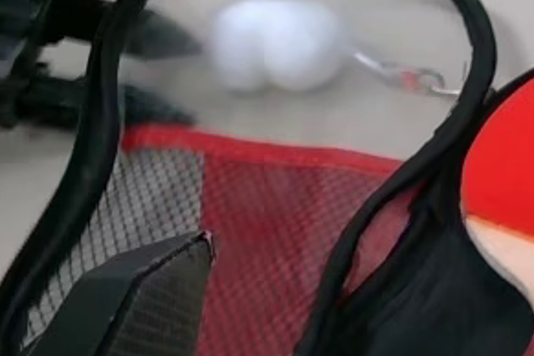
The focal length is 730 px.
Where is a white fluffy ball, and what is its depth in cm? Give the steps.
Pixel: (290, 44)
Endpoints: (210, 44), (347, 44)
Span in the image = 347 - 210 = 137 px
Real span ~ 6.5 cm
Distance = focal length * real span / span in the image = 730 * 6.5 / 137 = 34.6 cm
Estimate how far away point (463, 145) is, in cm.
28.4
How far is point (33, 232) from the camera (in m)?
0.276
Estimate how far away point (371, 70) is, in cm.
34.3
